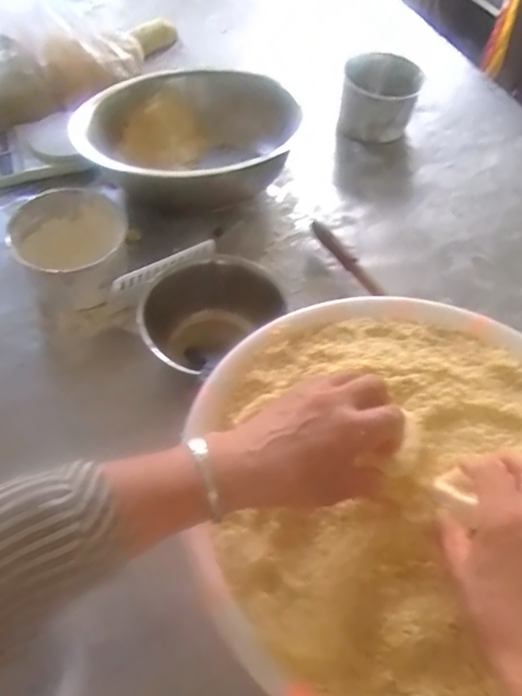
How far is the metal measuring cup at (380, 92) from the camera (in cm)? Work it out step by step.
Opposite edges: (380, 52), (380, 144)
Actual span ~ 16.3 cm
Span in the image = 144 - 52 = 92 px
Focal length ~ 510 px
Distance from the camera = focal length * actual span / span in the image = 510 * 16.3 / 92 = 90.4 cm
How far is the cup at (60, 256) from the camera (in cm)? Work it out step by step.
Opposite edges: (67, 187), (67, 309)
Actual span ~ 16.8 cm
Span in the image = 309 - 187 = 122 px
Distance from the camera = focal length * actual span / span in the image = 510 * 16.8 / 122 = 70.2 cm
